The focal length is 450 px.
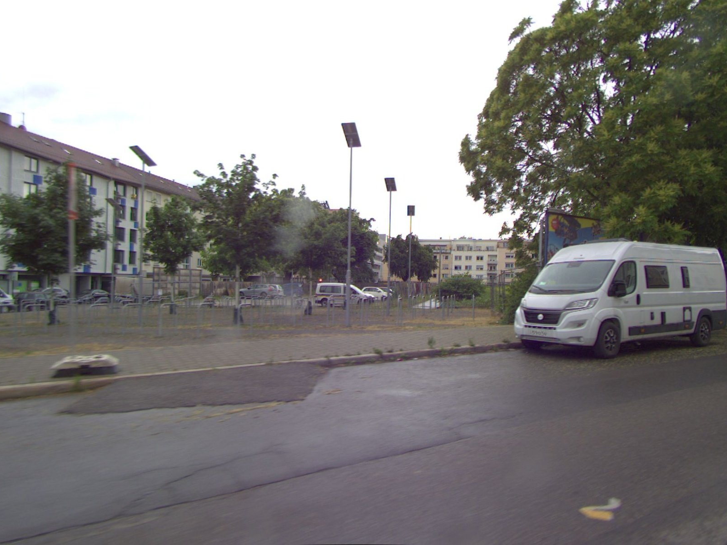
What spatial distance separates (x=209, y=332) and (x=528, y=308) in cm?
885

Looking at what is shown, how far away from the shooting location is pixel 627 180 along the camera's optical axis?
14493 millimetres

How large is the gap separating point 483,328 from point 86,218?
16614mm

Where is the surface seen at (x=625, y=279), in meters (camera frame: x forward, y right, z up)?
(9.99, 5.80, -0.16)

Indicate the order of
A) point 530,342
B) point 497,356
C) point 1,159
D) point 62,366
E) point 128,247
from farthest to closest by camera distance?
point 128,247 > point 1,159 > point 530,342 > point 497,356 > point 62,366

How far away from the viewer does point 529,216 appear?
19.6 meters

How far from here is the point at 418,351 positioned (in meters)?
9.38

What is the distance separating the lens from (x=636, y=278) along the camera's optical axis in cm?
995

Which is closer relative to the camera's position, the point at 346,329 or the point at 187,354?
the point at 187,354

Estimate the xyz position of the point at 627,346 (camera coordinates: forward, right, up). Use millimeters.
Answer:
(10397, 6085, -1653)

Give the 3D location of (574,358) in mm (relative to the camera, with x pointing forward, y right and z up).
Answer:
(9058, 4244, -1658)

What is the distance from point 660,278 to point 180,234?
2374 cm

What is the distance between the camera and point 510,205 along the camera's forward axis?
58.3 feet

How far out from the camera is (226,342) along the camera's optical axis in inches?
408

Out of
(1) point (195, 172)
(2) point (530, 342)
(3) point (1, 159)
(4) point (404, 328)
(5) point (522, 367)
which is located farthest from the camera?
(3) point (1, 159)

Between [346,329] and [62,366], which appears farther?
[346,329]

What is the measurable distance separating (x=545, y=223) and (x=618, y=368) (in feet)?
26.8

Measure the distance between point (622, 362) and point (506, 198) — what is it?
1013 cm

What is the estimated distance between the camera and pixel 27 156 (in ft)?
143

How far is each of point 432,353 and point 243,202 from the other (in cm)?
921

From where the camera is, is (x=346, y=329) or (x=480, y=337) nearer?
(x=480, y=337)

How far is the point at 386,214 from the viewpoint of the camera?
74.6 feet

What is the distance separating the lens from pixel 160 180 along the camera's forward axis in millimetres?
66342
